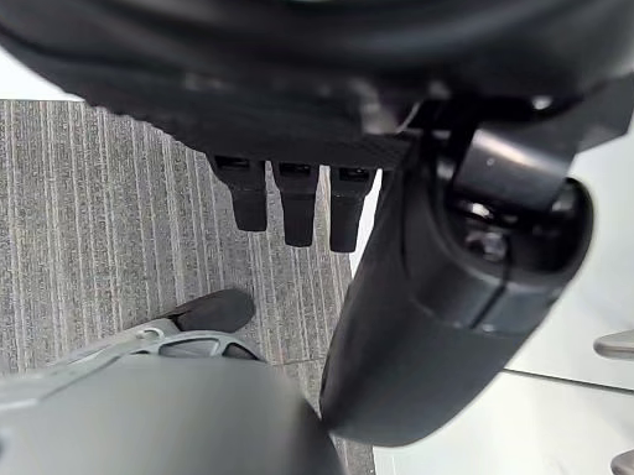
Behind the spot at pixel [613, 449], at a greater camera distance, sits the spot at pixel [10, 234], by 15 inches.
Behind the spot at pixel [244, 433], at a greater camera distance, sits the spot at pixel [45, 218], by 20 inches.
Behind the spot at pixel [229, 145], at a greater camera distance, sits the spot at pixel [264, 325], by 22 inches.
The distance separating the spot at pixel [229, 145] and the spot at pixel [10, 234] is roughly 25 inches.
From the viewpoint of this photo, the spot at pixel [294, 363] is 25 inches away.
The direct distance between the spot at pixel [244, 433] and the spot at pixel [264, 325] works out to 22 inches.
